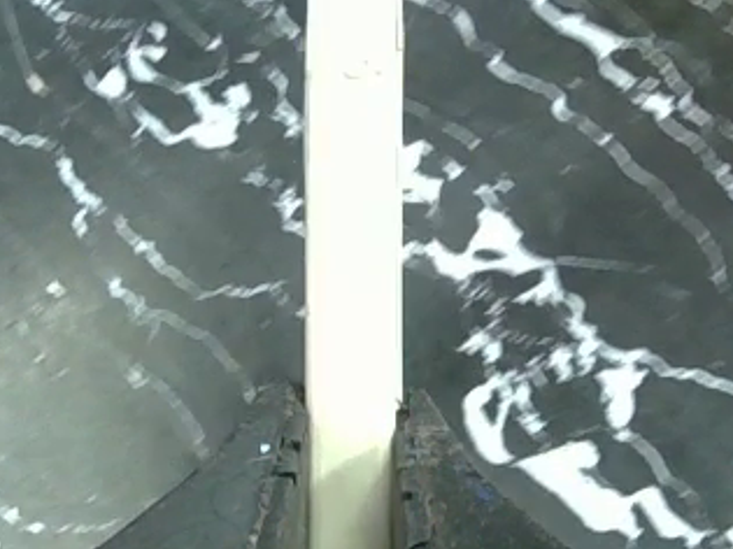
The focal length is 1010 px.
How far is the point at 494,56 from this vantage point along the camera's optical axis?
317 mm

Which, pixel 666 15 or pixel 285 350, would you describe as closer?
pixel 285 350

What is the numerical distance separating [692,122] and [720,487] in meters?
0.126

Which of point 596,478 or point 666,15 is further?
point 666,15

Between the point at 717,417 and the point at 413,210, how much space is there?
3.86 inches

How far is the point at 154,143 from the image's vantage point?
0.870 feet

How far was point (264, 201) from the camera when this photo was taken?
264 millimetres

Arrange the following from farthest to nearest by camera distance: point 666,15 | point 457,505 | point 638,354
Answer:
point 666,15 → point 638,354 → point 457,505

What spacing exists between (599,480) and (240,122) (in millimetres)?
133

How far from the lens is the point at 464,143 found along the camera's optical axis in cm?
29.4

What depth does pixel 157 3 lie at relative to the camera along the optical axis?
292mm

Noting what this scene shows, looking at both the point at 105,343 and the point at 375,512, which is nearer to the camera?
the point at 375,512

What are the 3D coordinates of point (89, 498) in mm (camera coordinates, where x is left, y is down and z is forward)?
(58, 47, 211)

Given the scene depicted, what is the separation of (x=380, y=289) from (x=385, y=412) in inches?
0.62

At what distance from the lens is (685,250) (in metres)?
0.294

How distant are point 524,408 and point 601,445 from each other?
0.84 inches

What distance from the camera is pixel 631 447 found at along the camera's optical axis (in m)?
0.253

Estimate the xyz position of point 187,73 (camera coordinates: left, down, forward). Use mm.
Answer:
(50, -56, 282)

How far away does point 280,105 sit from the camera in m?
0.284

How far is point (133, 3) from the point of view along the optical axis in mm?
290

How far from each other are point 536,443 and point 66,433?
111 mm

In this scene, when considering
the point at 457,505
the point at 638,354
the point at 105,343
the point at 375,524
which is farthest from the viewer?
the point at 638,354

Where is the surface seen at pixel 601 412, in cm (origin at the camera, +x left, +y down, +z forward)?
(-6.0, 3.5, 25.6)
